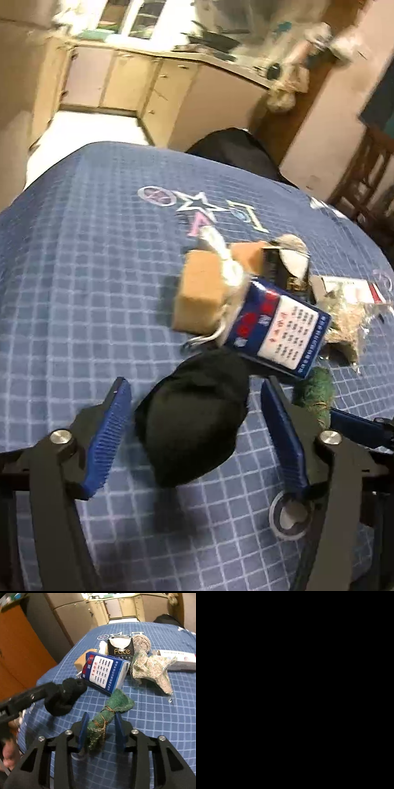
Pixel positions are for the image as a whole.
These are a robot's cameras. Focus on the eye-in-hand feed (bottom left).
Between the desk at (176,713) and the green rag at (109,712), how far is it?
=> 9.6 cm
Judge whether the desk at (176,713) lies more than 4.2 cm away from the camera. Yes or no?
=> yes
Quick one: depth of the green rag at (109,712)?
=> 11.4 cm
Find the distance between pixel (97,750) and the camera.
=> 10.2 cm
What distance is pixel (103,679) from the camera at?
=> 12.7 cm
